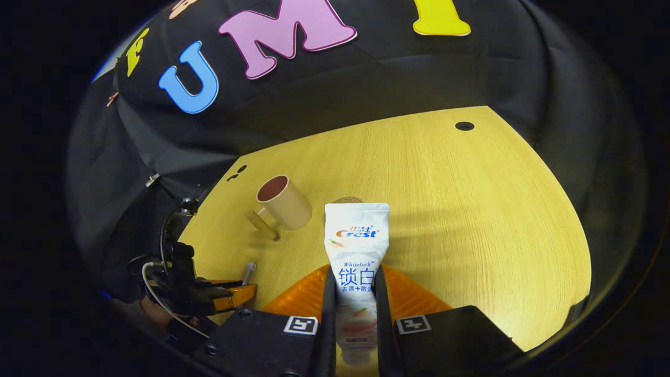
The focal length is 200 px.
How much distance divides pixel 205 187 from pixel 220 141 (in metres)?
0.398

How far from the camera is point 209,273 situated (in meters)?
0.381

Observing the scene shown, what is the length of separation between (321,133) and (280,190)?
15.27 inches

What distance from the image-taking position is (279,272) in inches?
12.41

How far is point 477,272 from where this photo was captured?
0.595 feet

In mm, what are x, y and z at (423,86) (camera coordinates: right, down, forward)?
(248, -338, 453)

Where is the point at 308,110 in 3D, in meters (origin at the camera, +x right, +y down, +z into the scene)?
(-0.094, -0.290, 0.600)

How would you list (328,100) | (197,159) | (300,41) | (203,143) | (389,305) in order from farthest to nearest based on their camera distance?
(197,159) → (203,143) → (328,100) → (300,41) → (389,305)

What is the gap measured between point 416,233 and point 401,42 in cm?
51.5

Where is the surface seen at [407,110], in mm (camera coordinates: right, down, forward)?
(224, -281, 543)

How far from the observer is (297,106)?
1.930ft

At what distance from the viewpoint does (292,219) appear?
1.200 feet

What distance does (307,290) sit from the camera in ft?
0.343

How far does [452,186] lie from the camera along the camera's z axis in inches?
11.88

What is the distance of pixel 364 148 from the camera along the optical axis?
0.511m

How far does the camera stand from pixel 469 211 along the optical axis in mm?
252

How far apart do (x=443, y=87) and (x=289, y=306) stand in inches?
25.06

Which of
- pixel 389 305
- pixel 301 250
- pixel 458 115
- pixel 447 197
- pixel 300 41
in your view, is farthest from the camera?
pixel 458 115

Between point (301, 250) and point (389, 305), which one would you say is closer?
point (389, 305)

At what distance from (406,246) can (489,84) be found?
0.586 meters

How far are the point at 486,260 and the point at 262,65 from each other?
728 mm

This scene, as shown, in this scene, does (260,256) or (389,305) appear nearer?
(389,305)

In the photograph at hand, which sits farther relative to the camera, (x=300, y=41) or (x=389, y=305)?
(x=300, y=41)
